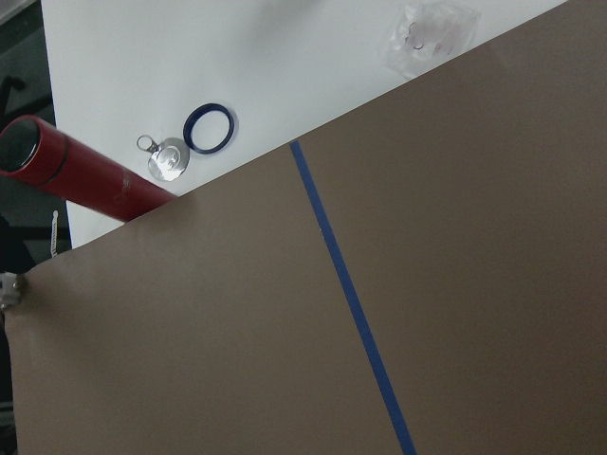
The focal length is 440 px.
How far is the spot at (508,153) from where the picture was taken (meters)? 0.370
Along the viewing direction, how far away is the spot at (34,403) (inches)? 18.7
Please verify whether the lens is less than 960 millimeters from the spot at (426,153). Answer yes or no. yes
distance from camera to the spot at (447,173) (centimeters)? 38.3
